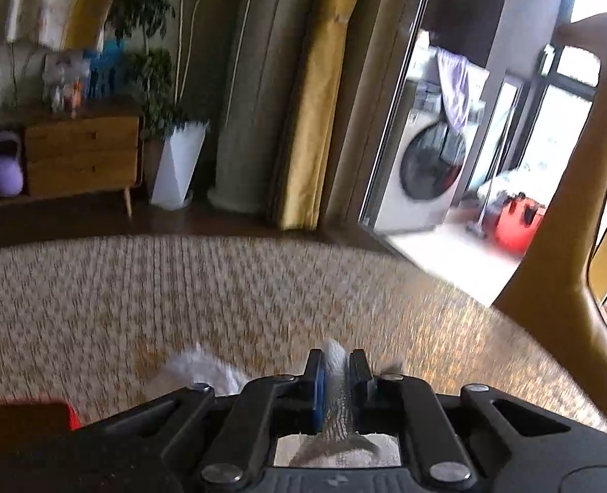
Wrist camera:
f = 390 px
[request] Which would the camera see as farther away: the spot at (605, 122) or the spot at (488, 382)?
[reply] spot at (605, 122)
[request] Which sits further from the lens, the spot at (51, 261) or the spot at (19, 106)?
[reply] spot at (19, 106)
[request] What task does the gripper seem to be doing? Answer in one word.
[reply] Grasping
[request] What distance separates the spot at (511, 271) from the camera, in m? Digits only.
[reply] 2.060
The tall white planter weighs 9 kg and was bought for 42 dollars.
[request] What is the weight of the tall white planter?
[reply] 9 kg
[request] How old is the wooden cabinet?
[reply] The photo doesn't show how old the cabinet is.
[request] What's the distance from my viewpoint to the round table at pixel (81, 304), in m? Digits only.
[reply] 0.500
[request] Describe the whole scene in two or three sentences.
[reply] A black gripper is holding or hovering over something whitish near a large table with a woven-looking top and a curved edge. Behind it are a wooden cabinet, a plant in a tall white pot and a yellow curtain. On the right, an open doorway leads to a bright area with a front-loading machine.
